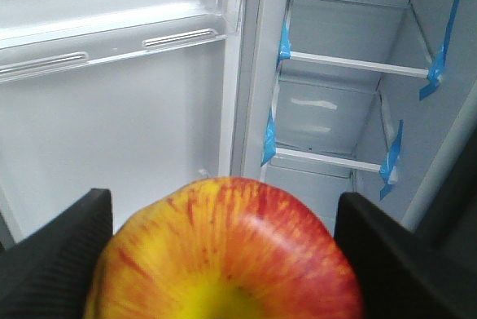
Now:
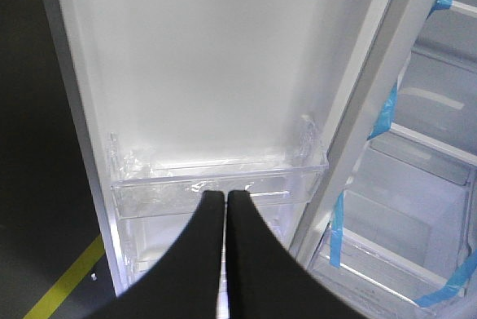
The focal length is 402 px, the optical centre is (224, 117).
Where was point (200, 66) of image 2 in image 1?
[104, 162]
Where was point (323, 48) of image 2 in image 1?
[198, 123]
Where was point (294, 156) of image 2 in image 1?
hidden
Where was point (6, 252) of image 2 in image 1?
out of view
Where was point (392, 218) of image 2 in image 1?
hidden
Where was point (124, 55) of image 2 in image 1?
[37, 172]
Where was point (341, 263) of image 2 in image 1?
hidden
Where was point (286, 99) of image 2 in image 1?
[181, 166]
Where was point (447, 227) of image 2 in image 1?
hidden
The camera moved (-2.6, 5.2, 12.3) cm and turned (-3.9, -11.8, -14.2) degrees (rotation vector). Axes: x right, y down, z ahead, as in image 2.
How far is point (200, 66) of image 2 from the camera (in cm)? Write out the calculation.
In image 1: (104, 162)
Lens distortion: small
With the camera's turn undone = (104, 162) rotated by (3.9, 11.8, 14.2) degrees = (186, 114)
Parallax in y = 114 - 66 = 48 px
Pixels from centre = 114 - 117 = -3 px
Depth = (focal length · move down - pixels from centre · move ahead) / parallax = (402 · 5.2 - (-3) · 12.3) / 48 = (2090.4 - (-36.9)) / 48 = 2127.3 / 48 = 44.3 cm
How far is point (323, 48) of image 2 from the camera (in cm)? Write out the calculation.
In image 1: (198, 123)
Lens distortion: small
With the camera's turn undone = (198, 123) rotated by (3.9, 11.8, 14.2) degrees = (283, 99)
Parallax in y = 99 - 48 = 51 px
Pixels from centre = 99 - 117 = -18 px
Depth = (focal length · move down - pixels from centre · move ahead) / parallax = (402 · 5.2 - (-18) · 12.3) / 51 = (2090.4 - (-221.4)) / 51 = 2311.8 / 51 = 45.3 cm
